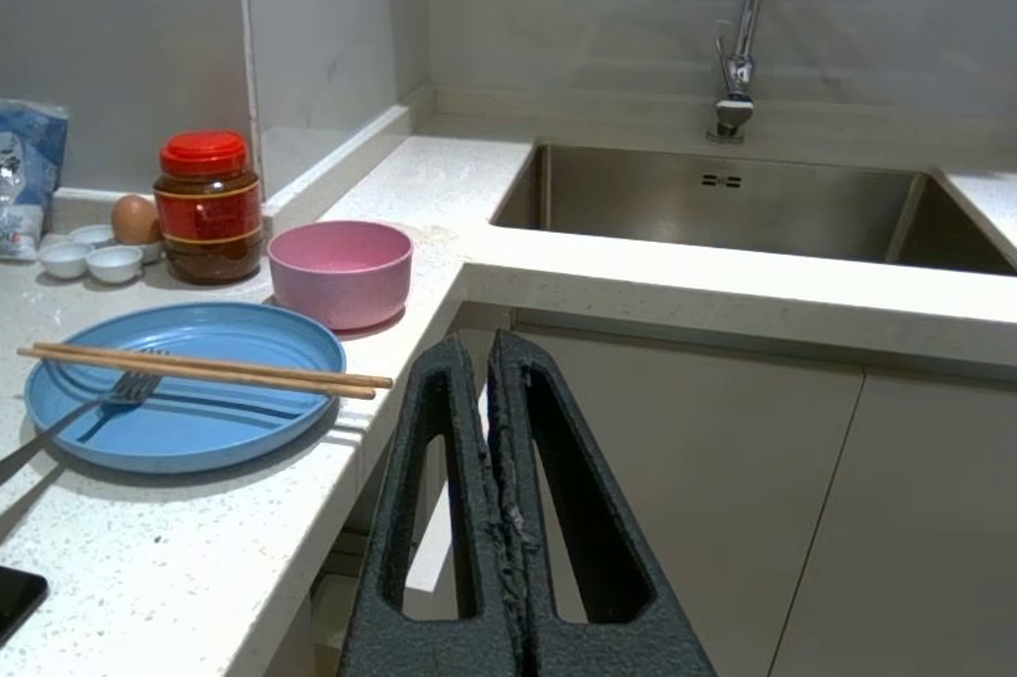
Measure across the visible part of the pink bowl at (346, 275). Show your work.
Real span: about 10.3 cm
Edges: (272, 275), (409, 275)
Apparent span = 409 - 272 = 137 px
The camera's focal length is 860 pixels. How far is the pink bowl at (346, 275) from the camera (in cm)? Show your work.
Depth = focal length * real span / apparent span = 860 * 10.3 / 137 = 64.7 cm
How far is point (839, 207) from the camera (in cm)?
111.8
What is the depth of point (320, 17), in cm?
84.5
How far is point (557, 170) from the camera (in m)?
1.210
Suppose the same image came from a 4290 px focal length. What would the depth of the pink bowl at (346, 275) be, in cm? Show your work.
Depth = focal length * real span / apparent span = 4290 * 10.3 / 137 = 322.5 cm
